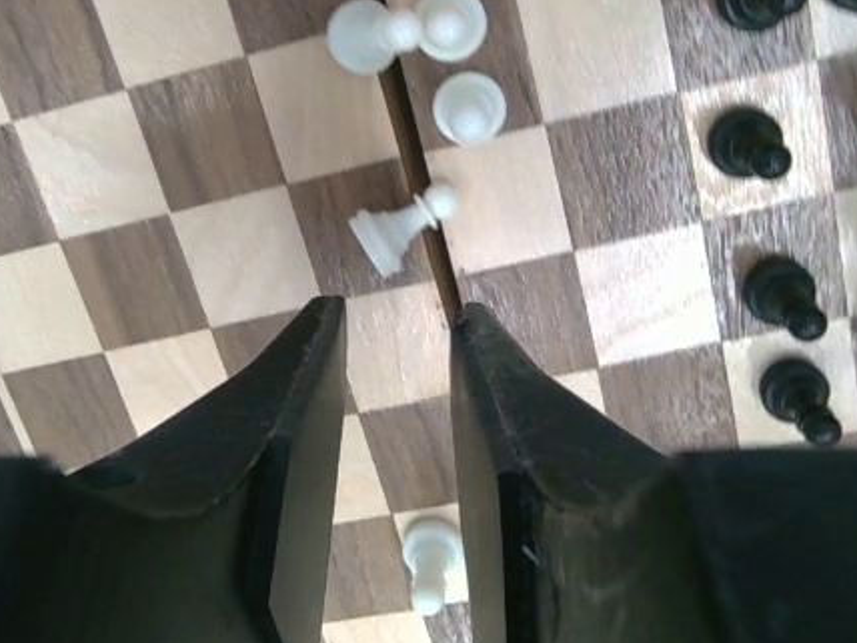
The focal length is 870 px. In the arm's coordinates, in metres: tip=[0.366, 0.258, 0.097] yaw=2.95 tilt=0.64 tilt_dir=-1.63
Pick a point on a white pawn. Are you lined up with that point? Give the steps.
White pawn: pixel (387, 229)
Spot straight below the gripper: (416, 248)
Error right in the picture: about -0.006 m
Error up in the picture: about 0.005 m
Picture right, in the arm's axes = (cos(yaw), sin(yaw)) = (cos(2.95), sin(2.95)) = (-0.982, 0.190)
Picture up, in the arm's axes = (-sin(yaw), cos(yaw)) = (-0.190, -0.982)
Move = error right * picture right + error up * picture up = -0.006 * (-0.982, 0.190) + 0.005 * (-0.190, -0.982) = (0.005, -0.006) m
Goal = tip + move = (0.366, 0.258) + (0.005, -0.006) = (0.371, 0.252) m
Distance to move = sqrt(0.005^2 + (-0.006)^2) = 0.008 m
Lined up (within 0.02 m)? 0.008 < 0.02, so yes
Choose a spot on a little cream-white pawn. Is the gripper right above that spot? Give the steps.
Little cream-white pawn: pixel (369, 33)
Spot straight below the gripper: (416, 248)
Error right in the picture: about -0.009 m
Error up in the picture: about 0.047 m
Picture right, in the arm's axes = (cos(yaw), sin(yaw)) = (cos(2.95), sin(2.95)) = (-0.982, 0.190)
Picture up, in the arm's axes = (-sin(yaw), cos(yaw)) = (-0.190, -0.982)
Move = error right * picture right + error up * picture up = -0.009 * (-0.982, 0.190) + 0.047 * (-0.190, -0.982) = (0.000, -0.048) m
Goal = tip + move = (0.366, 0.258) + (0.000, -0.048) = (0.366, 0.210) m
Distance to move = sqrt(0.000^2 + (-0.048)^2) = 0.048 m
Lined up (within 0.02 m)? 0.048 >= 0.02, so no
